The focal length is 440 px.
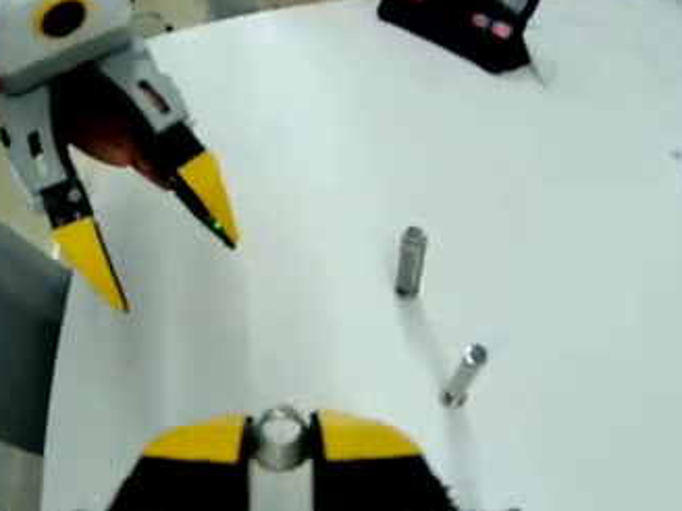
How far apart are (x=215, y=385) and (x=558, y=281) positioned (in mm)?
238

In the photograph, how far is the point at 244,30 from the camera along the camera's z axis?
0.56m

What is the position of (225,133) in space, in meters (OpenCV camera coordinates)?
(-0.112, -0.119, 0.404)

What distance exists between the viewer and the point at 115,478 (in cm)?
20.9

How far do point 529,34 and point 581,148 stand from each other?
25.7 cm

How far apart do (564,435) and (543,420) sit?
17 millimetres

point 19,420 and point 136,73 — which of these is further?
point 19,420

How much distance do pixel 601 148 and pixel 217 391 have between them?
1.294ft

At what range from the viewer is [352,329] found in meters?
0.27

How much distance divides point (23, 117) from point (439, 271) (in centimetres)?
26.8

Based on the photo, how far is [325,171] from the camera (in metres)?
0.36

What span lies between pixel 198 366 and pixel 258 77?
34.9 cm

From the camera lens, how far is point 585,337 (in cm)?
25.4

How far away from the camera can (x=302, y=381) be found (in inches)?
9.88

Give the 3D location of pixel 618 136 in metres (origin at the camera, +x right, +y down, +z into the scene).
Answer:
(0.293, -0.113, 0.375)

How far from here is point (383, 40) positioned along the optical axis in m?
0.51

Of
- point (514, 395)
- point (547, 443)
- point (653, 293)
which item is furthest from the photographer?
point (653, 293)

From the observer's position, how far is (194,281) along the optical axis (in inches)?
11.72

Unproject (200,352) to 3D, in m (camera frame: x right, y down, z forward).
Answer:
(-0.087, 0.063, 0.263)

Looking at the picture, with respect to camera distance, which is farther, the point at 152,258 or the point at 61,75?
the point at 152,258

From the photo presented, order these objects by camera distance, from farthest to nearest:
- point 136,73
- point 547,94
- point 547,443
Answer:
1. point 547,94
2. point 547,443
3. point 136,73

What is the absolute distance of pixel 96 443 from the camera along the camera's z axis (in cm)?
22.2

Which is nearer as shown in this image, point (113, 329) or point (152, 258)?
point (113, 329)
